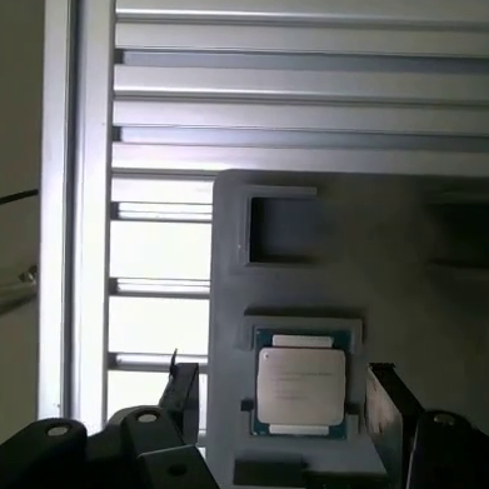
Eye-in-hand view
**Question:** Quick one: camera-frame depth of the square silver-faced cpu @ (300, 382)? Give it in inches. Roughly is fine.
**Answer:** I'd estimate 9 in.

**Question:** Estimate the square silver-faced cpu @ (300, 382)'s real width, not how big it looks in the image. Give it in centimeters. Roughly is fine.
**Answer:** 4 cm, roughly.

